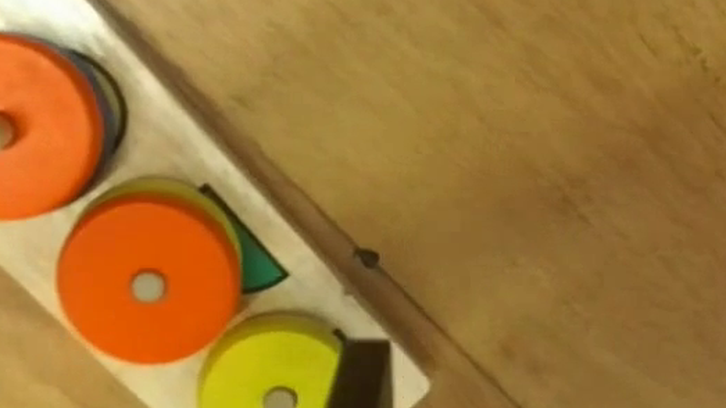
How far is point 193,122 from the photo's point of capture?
0.750ft

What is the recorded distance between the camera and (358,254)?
0.250 meters

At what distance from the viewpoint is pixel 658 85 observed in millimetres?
245

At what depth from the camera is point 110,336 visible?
0.217 metres

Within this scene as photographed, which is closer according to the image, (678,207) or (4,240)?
(4,240)

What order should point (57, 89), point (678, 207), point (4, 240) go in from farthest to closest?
point (678, 207), point (4, 240), point (57, 89)

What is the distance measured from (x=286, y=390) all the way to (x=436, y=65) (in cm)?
8.3

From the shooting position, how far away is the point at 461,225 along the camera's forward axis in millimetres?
250

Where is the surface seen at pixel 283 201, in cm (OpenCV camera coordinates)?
(-1.8, 0.0, 24.6)

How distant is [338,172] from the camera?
0.805 feet

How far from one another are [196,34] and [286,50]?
0.020 metres

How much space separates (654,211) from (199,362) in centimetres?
11.7

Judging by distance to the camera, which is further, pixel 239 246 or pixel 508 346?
pixel 508 346

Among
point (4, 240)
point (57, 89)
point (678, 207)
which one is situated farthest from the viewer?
point (678, 207)

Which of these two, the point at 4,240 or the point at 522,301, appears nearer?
the point at 4,240

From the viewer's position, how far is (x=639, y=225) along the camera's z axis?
253 millimetres

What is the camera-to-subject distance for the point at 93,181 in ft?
0.729

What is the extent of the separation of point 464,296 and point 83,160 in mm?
98

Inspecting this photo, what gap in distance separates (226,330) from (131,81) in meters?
0.059

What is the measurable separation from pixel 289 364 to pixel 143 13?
0.085 m

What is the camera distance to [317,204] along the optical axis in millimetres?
247

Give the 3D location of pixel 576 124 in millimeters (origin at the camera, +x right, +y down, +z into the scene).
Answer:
(53, -20, 246)

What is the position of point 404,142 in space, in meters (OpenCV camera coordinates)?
(0.010, -0.015, 0.245)
